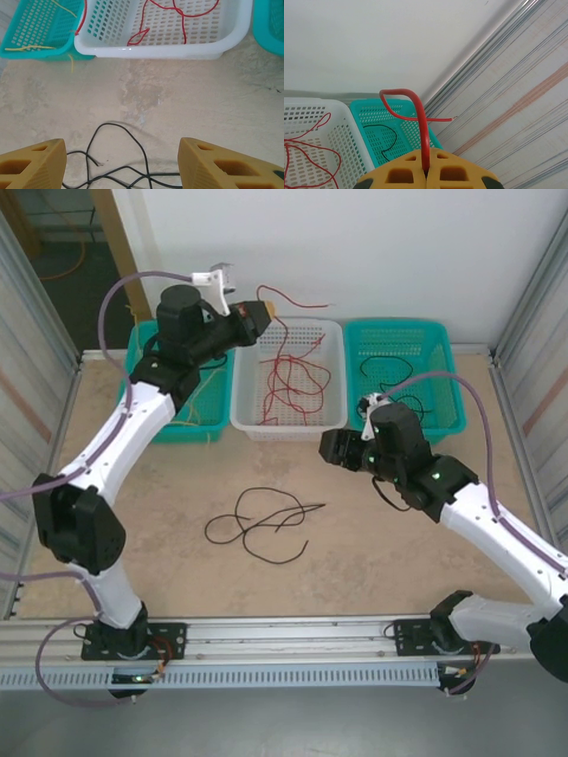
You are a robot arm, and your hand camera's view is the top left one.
the white basket at pixel (112, 11) left-right relation to gripper: left
gripper line to the white basket at pixel (112, 11), vertical (wrist cam): 5 millimeters up
fingertip approach offset of the white basket at pixel (112, 11): 356 millimeters
